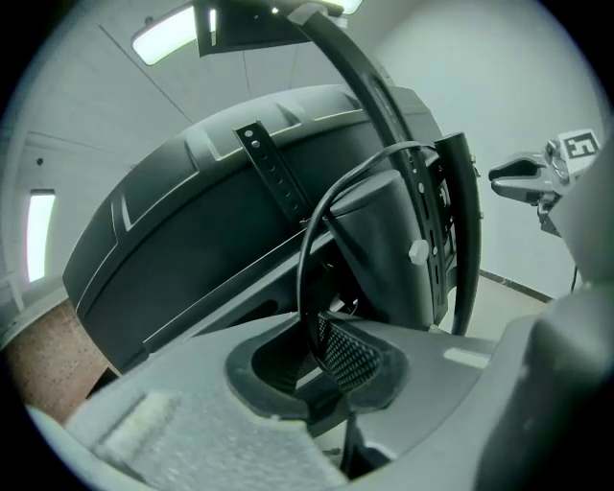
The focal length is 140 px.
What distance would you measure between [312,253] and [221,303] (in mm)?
76

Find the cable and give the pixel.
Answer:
(302, 259)

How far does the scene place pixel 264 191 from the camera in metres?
0.16

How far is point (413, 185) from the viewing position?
0.13 metres

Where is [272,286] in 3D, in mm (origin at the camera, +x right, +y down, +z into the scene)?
(-24, 30, 93)

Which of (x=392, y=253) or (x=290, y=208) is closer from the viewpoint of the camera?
(x=392, y=253)

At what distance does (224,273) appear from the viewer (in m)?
0.15

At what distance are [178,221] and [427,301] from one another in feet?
0.83

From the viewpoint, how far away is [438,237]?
6.52 inches

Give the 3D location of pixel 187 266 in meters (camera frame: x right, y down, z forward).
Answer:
(-0.141, 0.028, 0.139)

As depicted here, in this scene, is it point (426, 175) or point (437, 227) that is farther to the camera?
point (437, 227)

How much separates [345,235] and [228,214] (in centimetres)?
14.1

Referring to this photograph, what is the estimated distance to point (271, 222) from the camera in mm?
168

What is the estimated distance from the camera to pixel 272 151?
5.33 inches

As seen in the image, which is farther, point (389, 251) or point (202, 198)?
point (202, 198)

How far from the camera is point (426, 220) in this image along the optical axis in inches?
5.86

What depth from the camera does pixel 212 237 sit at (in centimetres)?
14.8

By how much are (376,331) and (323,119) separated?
0.913ft
